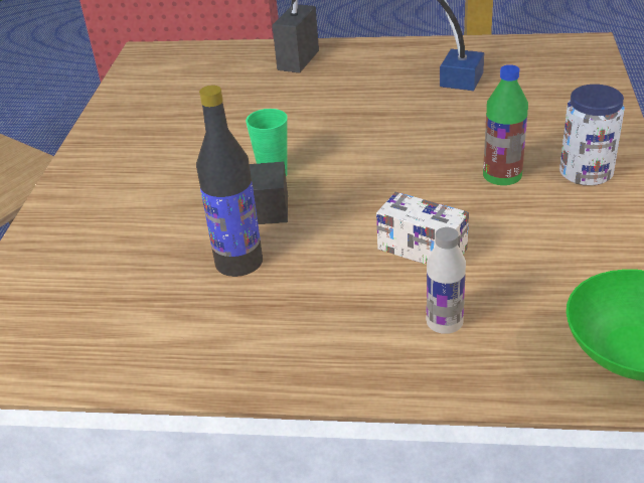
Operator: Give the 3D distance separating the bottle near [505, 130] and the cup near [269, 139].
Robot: The direct distance between the bottle near [505, 130] and the cup near [269, 139] works out to 39 centimetres.
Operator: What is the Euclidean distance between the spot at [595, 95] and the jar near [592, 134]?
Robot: The vector from the spot at [595, 95] to the jar near [592, 134] has a length of 6 centimetres.
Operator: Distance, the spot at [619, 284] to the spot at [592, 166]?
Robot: The vector from the spot at [619, 284] to the spot at [592, 166] has a length of 29 centimetres.
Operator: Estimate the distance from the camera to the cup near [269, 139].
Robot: In camera coordinates, the cup near [269, 139] has a depth of 146 centimetres.
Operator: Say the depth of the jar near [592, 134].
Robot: The camera depth at the jar near [592, 134] is 138 centimetres.
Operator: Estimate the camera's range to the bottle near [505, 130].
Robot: Judging by eye, the bottle near [505, 130] is 140 centimetres from the camera.
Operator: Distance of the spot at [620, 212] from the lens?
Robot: The camera depth at the spot at [620, 212] is 138 centimetres.
